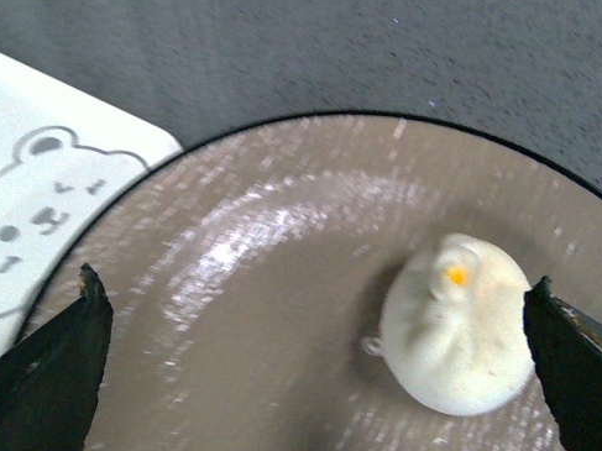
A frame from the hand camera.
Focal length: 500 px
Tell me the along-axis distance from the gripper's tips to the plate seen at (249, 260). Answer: 0.080 metres
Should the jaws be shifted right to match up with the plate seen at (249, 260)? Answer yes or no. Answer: No
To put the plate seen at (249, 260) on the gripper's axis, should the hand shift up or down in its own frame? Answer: Down
